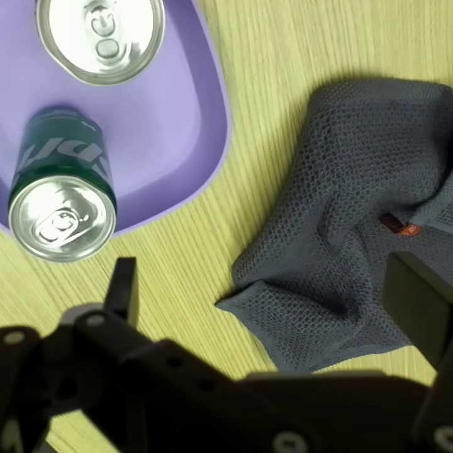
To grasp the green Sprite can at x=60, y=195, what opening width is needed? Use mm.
Close to 51 millimetres.
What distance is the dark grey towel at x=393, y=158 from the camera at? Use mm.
The dark grey towel at x=393, y=158 sits about 361 millimetres away.
